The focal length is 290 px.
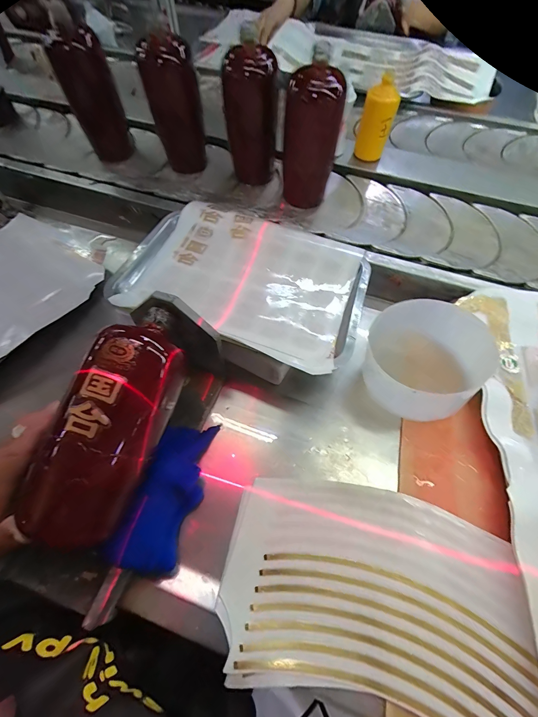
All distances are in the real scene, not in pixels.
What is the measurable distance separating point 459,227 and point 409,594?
1.710 feet

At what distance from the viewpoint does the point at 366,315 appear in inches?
14.06

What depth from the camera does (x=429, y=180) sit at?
54.7 cm

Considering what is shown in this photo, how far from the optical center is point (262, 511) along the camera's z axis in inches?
11.77

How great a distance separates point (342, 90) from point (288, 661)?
0.616 m

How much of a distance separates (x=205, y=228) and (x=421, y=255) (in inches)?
13.08

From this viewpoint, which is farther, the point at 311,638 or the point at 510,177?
the point at 510,177

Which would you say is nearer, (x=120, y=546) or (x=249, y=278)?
(x=120, y=546)

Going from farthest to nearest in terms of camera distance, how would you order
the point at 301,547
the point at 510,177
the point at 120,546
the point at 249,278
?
1. the point at 510,177
2. the point at 249,278
3. the point at 301,547
4. the point at 120,546

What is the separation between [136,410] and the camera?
0.222 meters

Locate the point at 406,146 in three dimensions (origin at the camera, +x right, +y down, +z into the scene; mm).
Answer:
(275, -426, 589)

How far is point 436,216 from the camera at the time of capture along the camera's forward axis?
501mm

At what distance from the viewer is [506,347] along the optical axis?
38.2 cm

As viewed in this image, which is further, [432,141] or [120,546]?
[432,141]

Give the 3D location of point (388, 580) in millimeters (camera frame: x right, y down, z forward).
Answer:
(110, 205, 271)

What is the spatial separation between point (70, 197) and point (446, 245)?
653 mm

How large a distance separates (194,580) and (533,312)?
517mm

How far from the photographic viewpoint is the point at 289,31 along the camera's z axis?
0.715 meters

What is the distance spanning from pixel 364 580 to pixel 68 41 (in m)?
0.783

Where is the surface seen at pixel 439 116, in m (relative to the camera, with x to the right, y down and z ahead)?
(0.376, -0.535, 0.646)

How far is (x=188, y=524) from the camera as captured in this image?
11.23 inches

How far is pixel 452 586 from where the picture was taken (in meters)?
0.262

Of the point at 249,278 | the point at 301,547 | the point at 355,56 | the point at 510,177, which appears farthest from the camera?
the point at 355,56
